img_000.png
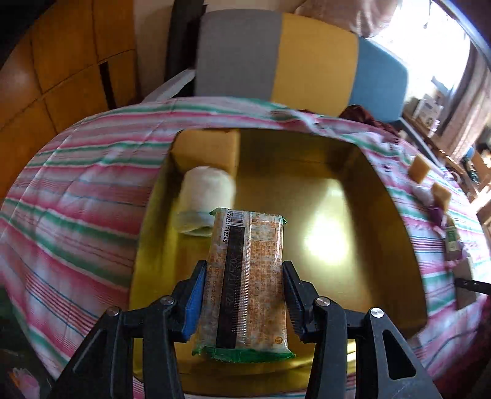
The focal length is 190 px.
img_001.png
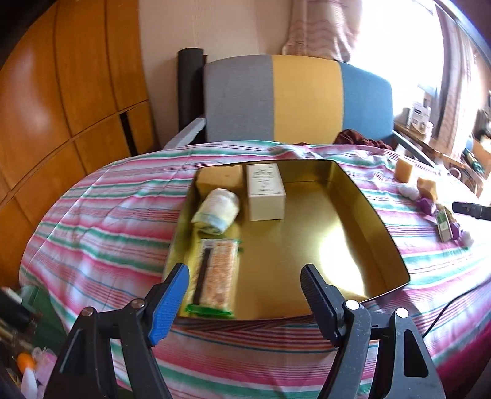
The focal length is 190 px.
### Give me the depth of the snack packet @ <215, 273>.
Approx. 0.209 m.

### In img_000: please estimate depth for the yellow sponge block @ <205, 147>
Approx. 0.208 m.

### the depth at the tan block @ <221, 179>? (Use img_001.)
Approx. 0.313 m.

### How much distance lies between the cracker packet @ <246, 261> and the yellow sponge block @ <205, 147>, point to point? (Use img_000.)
Approx. 0.150 m.

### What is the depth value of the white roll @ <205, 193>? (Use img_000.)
Approx. 0.178 m.

